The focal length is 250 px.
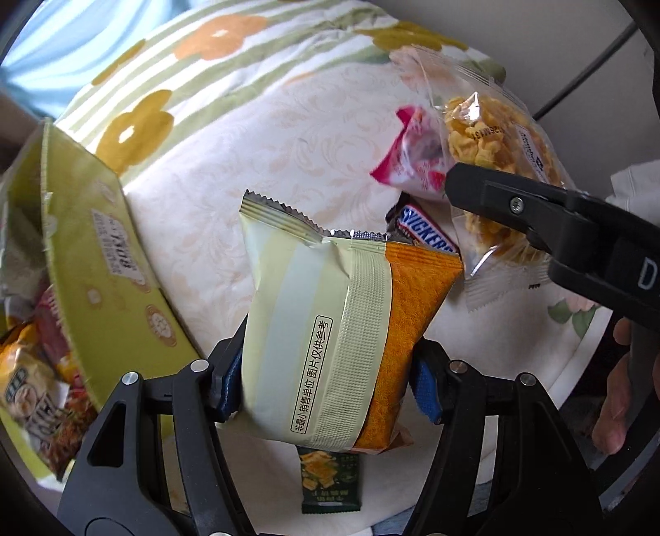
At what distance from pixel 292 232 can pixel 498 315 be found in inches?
7.67

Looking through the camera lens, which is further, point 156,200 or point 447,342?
point 156,200

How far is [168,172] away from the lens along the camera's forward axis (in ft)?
0.680

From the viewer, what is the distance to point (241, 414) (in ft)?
0.240

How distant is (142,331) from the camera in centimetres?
11.3

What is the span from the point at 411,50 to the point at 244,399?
1.279 ft

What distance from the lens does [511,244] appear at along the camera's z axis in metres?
0.096

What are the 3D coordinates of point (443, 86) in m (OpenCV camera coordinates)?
(0.136, -0.198, 0.234)

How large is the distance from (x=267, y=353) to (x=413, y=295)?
0.055 meters

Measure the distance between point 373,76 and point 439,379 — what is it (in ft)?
0.953

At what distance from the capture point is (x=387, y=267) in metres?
0.094

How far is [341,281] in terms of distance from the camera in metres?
0.087

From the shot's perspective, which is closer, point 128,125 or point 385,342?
point 385,342

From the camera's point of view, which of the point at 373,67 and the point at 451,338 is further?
the point at 373,67

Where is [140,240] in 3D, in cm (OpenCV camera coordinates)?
(-17.9, -1.1, 19.2)

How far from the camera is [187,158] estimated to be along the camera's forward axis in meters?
0.211

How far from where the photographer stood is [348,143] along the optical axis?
8.45 inches
